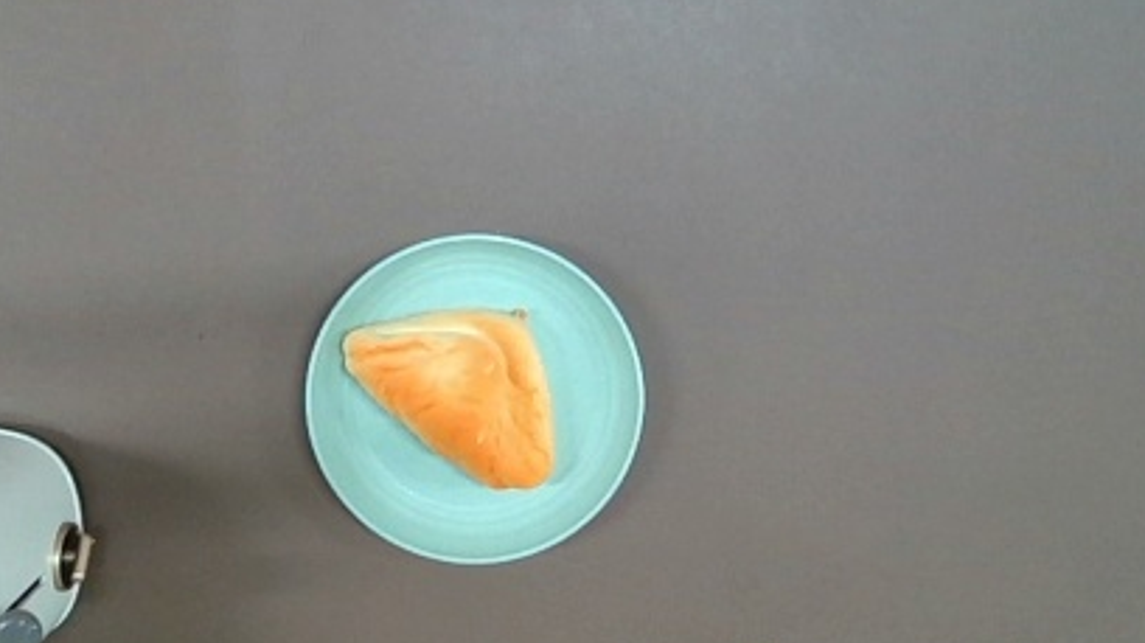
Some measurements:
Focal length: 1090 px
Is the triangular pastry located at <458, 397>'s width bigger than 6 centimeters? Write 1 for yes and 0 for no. 1
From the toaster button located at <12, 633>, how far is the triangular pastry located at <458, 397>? 25.8 centimeters
